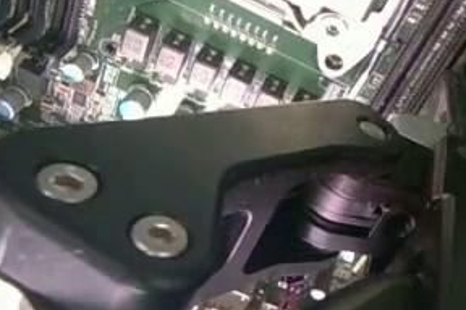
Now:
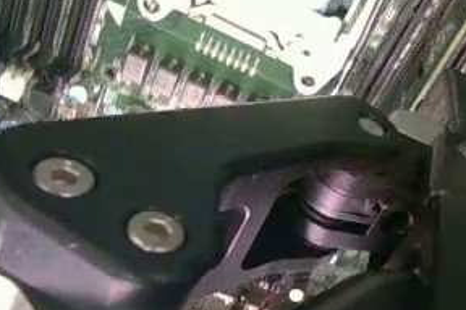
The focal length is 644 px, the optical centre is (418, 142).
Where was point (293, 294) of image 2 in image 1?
[314, 293]
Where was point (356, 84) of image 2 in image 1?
[389, 68]
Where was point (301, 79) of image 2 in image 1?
[326, 60]
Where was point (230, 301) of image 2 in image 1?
[246, 298]
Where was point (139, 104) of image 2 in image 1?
[144, 83]
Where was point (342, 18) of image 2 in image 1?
out of view
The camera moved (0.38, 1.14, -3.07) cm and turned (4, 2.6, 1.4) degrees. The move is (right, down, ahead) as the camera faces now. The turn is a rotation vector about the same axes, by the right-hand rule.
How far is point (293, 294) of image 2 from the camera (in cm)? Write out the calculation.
Match in image 1: (314, 293)
Lens distortion: small
With the camera's turn undone = (314, 293) rotated by (-4, -2.6, -1.4) degrees = (286, 346)
Disparity in y = 346 - 294 = 52 px
Pixels from centre = 346 - 142 = 204 px
Depth = (focal length × move down - pixels from centre × move ahead) / disparity = (644 × 1.14 - 204 × (-3.07)) / 52 = (734.16 - (-626.28)) / 52 = 1360.44 / 52 = 26.2 cm
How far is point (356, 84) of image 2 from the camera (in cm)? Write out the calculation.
Match in image 1: (389, 68)
Lens distortion: small
With the camera's turn undone = (389, 68) rotated by (-4, -2.6, -1.4) degrees = (359, 114)
Disparity in y = 114 - 84 = 30 px
Pixels from centre = 114 - 142 = -28 px
Depth = (focal length × move down - pixels from centre × move ahead) / disparity = (644 × 1.14 - (-28) × (-3.07)) / 30 = (734.16 - 85.96) / 30 = 648.2 / 30 = 21.6 cm
